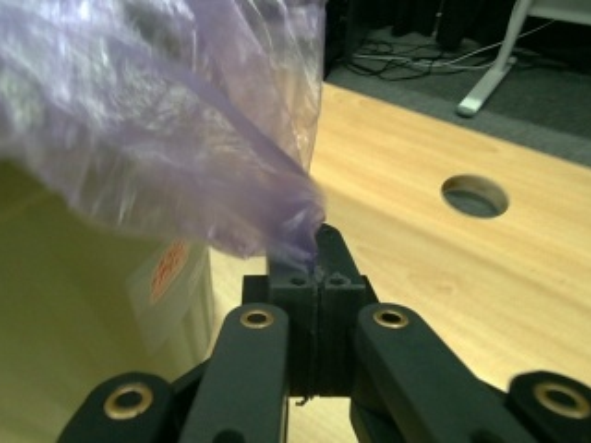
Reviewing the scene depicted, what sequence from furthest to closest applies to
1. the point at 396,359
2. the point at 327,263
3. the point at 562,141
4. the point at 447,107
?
the point at 447,107 → the point at 562,141 → the point at 327,263 → the point at 396,359

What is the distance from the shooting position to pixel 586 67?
1746mm

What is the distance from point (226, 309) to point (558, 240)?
23.8 centimetres

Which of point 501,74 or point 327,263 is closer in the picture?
point 327,263

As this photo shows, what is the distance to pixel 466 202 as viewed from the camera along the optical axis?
324 millimetres

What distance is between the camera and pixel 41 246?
8.1 cm

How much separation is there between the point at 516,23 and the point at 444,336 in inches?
68.26

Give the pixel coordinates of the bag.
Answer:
(294,226)

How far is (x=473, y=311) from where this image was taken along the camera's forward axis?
0.842 ft

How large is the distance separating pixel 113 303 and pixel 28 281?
0.04 meters

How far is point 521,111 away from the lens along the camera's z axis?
5.143ft

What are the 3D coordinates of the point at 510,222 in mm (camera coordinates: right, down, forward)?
(158, 1, 308)

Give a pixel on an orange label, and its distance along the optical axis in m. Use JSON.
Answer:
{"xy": [168, 270], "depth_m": 0.142}

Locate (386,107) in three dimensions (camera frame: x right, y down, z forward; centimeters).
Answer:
(9.1, -11.4, 41.2)

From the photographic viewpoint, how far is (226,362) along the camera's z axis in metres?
0.06

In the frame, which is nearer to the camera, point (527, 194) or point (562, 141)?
point (527, 194)

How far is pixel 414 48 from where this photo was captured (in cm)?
191.6

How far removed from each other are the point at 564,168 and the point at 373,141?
0.16 metres

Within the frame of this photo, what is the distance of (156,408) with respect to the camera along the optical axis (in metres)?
0.05
